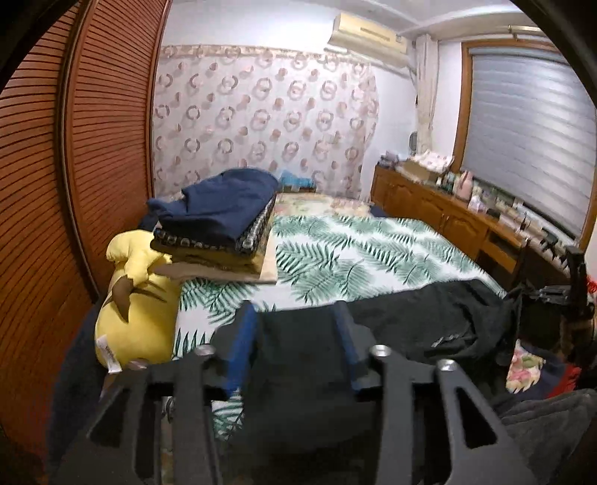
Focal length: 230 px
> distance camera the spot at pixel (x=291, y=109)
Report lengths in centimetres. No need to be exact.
roughly 186 centimetres
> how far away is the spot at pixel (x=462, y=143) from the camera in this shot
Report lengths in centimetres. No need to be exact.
roughly 154 centimetres
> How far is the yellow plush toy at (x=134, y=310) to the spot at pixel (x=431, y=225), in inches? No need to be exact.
roughly 75 inches
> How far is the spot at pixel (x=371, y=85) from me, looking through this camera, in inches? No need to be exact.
roughly 72 inches
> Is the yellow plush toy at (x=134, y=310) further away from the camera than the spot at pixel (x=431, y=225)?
nope
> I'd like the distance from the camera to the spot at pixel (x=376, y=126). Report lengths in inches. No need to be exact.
roughly 82 inches
